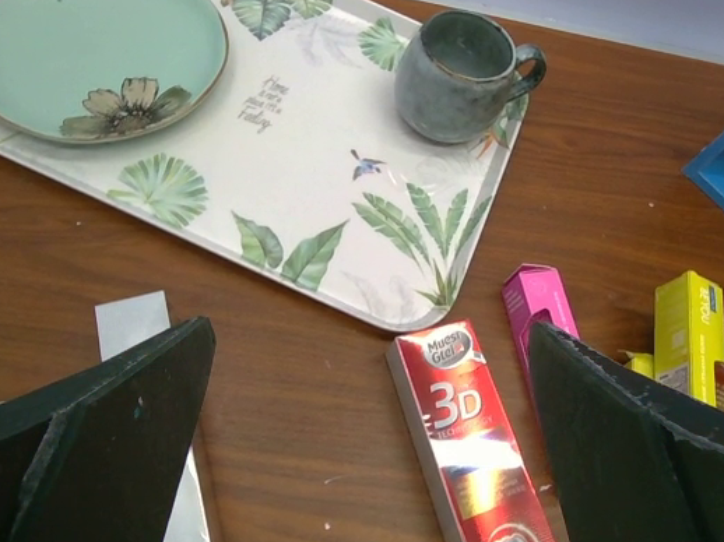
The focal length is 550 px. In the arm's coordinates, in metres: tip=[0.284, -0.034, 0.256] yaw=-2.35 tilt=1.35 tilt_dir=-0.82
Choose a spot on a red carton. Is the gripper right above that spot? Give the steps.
Red carton: pixel (496, 532)
Spot straight below the gripper: (319, 458)
Error right in the image ≈ 0.106 m
Error up in the image ≈ -0.044 m
Image right, in the arm's axes = (cos(yaw), sin(yaw)) = (cos(-2.35), sin(-2.35)) = (-0.703, -0.711)
Image up, in the arm's axes = (-sin(yaw), cos(yaw)) = (0.711, -0.703)
Move = error right * image right + error up * image up = 0.106 * (-0.703, -0.711) + (-0.044) * (0.711, -0.703) = (-0.106, -0.044) m
Target = tip + move = (0.284, -0.034) + (-0.106, -0.044) = (0.178, -0.078) m
Distance to move = sqrt((-0.106)^2 + (-0.044)^2) = 0.115 m
Lined up (within 0.02 m)? 0.115 >= 0.02, so no
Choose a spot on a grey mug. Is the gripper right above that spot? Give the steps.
Grey mug: pixel (450, 95)
Spot straight below the gripper: (319, 458)
Error right in the image ≈ 0.080 m
Error up in the image ≈ 0.256 m
Image right, in the arm's axes = (cos(yaw), sin(yaw)) = (cos(-2.35), sin(-2.35)) = (-0.703, -0.711)
Image up, in the arm's axes = (-sin(yaw), cos(yaw)) = (0.711, -0.703)
Move = error right * image right + error up * image up = 0.080 * (-0.703, -0.711) + 0.256 * (0.711, -0.703) = (0.126, -0.237) m
Target = tip + move = (0.284, -0.034) + (0.126, -0.237) = (0.410, -0.271) m
Distance to move = sqrt(0.126^2 + (-0.237)^2) = 0.268 m
Lined up (within 0.02 m)? 0.268 >= 0.02, so no
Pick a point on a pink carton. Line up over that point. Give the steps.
Pink carton: pixel (534, 295)
Spot straight below the gripper: (319, 458)
Error right in the image ≈ 0.149 m
Error up in the image ≈ 0.112 m
Image right, in the arm's axes = (cos(yaw), sin(yaw)) = (cos(-2.35), sin(-2.35)) = (-0.703, -0.711)
Image up, in the arm's axes = (-sin(yaw), cos(yaw)) = (0.711, -0.703)
Move = error right * image right + error up * image up = 0.149 * (-0.703, -0.711) + 0.112 * (0.711, -0.703) = (-0.025, -0.185) m
Target = tip + move = (0.284, -0.034) + (-0.025, -0.185) = (0.259, -0.219) m
Distance to move = sqrt((-0.025)^2 + (-0.185)^2) = 0.187 m
Lined up already (within 0.02 m)? 0.187 >= 0.02, so no
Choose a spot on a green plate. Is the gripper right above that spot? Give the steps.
Green plate: pixel (97, 53)
Spot straight below the gripper: (319, 458)
Error right in the image ≈ -0.207 m
Error up in the image ≈ 0.310 m
Image right, in the arm's axes = (cos(yaw), sin(yaw)) = (cos(-2.35), sin(-2.35)) = (-0.703, -0.711)
Image up, in the arm's axes = (-sin(yaw), cos(yaw)) = (0.711, -0.703)
Move = error right * image right + error up * image up = -0.207 * (-0.703, -0.711) + 0.310 * (0.711, -0.703) = (0.366, -0.071) m
Target = tip + move = (0.284, -0.034) + (0.366, -0.071) = (0.650, -0.105) m
Distance to move = sqrt(0.366^2 + (-0.071)^2) = 0.373 m
Lined up (within 0.02 m)? 0.373 >= 0.02, so no
